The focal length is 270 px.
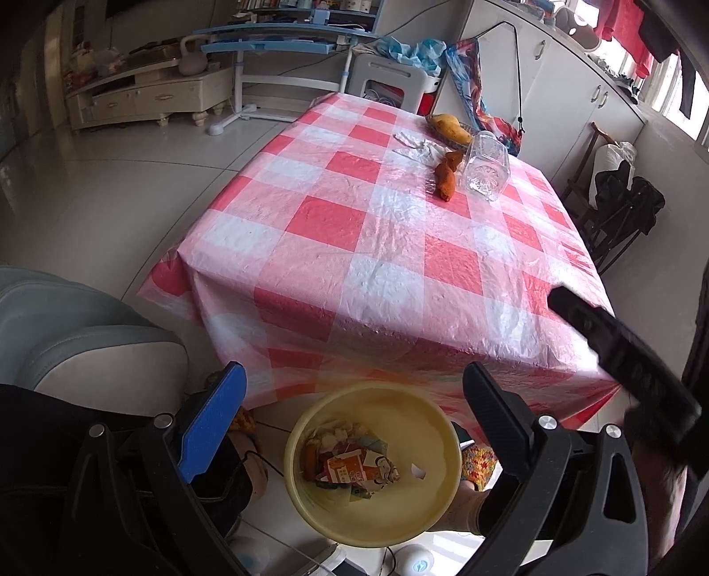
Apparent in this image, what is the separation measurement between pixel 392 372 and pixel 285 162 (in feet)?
0.78

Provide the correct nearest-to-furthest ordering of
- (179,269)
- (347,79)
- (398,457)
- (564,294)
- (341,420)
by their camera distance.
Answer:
(564,294) → (179,269) → (398,457) → (341,420) → (347,79)

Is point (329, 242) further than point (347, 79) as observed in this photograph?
No

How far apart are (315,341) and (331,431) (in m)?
0.34

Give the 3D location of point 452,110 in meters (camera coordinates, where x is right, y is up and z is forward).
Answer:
(0.467, 0.831, 1.019)

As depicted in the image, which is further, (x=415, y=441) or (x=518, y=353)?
(x=415, y=441)

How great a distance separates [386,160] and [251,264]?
224mm

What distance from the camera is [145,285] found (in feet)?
0.61

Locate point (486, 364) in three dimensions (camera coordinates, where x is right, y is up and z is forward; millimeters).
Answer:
(100, -58, 182)

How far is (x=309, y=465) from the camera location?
41.6 centimetres

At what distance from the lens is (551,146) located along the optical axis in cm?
100.4

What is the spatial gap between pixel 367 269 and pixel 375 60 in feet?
3.95

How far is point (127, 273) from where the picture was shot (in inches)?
23.10

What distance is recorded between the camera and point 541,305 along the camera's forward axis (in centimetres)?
21.8

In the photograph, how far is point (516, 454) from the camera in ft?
0.20

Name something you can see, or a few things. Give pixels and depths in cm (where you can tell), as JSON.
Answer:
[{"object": "tablecloth", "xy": [354, 248], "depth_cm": 20.4}, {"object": "dark motion-blurred bar", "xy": [621, 355]}]

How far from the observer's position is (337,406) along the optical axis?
37.1 centimetres

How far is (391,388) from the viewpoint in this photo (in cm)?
31.4
